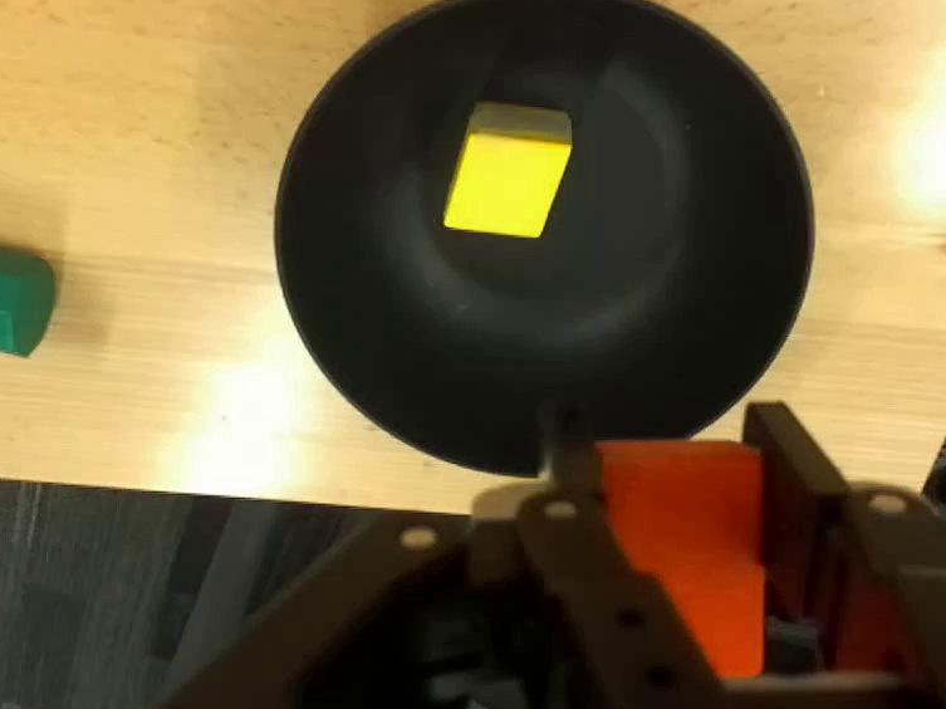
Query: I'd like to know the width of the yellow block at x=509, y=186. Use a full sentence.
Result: Width-wise, the yellow block at x=509, y=186 comes in at 3cm.
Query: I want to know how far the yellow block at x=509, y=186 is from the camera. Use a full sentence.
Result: The range from the camera to the yellow block at x=509, y=186 is 30cm.
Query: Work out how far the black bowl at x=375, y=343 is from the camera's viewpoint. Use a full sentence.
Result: In this image, the depth of the black bowl at x=375, y=343 is roughly 34cm.
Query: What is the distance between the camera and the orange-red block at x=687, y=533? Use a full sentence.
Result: The orange-red block at x=687, y=533 sits 15cm from the camera.
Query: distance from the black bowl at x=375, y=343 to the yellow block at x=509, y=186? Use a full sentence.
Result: The actual distance between the black bowl at x=375, y=343 and the yellow block at x=509, y=186 is close to 8cm.
